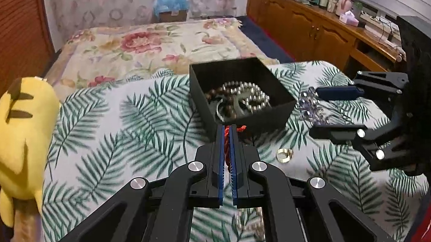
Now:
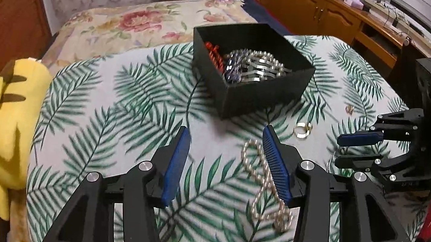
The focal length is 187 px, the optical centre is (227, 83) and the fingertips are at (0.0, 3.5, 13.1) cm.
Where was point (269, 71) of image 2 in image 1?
[256, 101]
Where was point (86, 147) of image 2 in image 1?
[98, 167]
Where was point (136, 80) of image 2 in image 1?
[140, 110]
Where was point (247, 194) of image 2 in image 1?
[232, 209]
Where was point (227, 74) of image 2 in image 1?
[219, 106]
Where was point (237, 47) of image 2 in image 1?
[228, 79]
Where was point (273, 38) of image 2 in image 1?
[261, 70]
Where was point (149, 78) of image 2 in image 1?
[151, 109]
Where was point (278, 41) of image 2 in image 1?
[266, 73]
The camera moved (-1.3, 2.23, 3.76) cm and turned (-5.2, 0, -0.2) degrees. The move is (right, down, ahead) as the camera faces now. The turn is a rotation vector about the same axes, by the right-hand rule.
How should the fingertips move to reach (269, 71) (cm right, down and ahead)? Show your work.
Same point in image 1: (256, 101)
Lens distortion: small
Without the rotation = (256, 101) rotated by (5.2, 0, 0.2) degrees = (256, 84)
Parallax in x = 256 − 269 = -13 px
Pixels from centre = 256 − 227 = 29 px
Depth = (focal length × move right − pixels from centre × move ahead) ÷ parallax = (187 × (-1.3) − 29 × 3.76) ÷ (-13) = (-243.1 − 109.04) ÷ (-13) = -352.14 ÷ (-13) = 27.1 cm
Right of the camera ≈ 6.3 cm
Down from the camera ≈ -1.9 cm
From the fingertips = (right, down, depth) − fingertips = (6.3, -1.9, 27.1) − (0.0, 3.5, 13.1) = (6.3, -5.4, 14.0) cm
Would closing now pinch that exact spot? no
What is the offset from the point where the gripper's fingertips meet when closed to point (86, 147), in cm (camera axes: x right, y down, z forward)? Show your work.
Same point in image 1: (98, 167)
Lens distortion: too large to triangulate
Depth by eye ≈ 15.8 cm
Right of the camera ≈ -16.0 cm
Down from the camera ≈ 7.2 cm
From the fingertips = (right, down, depth) − fingertips = (-16.0, 7.2, 15.8) − (0.0, 3.5, 13.1) = (-16.0, 3.7, 2.7) cm
Would closing now pinch that exact spot? no
